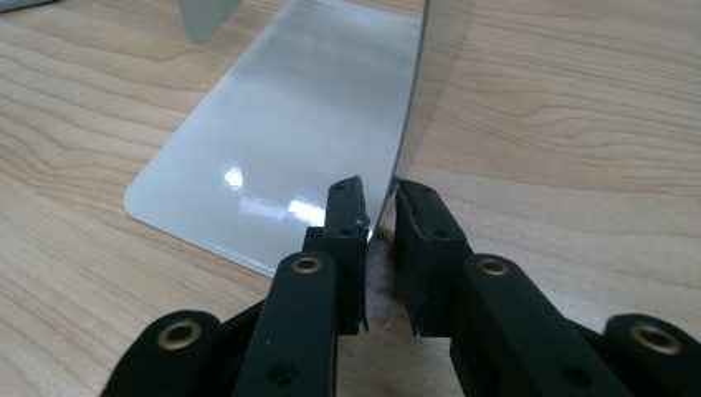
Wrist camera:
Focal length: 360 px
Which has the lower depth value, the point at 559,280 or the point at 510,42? The point at 559,280
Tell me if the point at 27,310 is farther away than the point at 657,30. Nope
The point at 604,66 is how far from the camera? Around 15.4 centimetres
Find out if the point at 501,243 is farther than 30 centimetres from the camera Nope
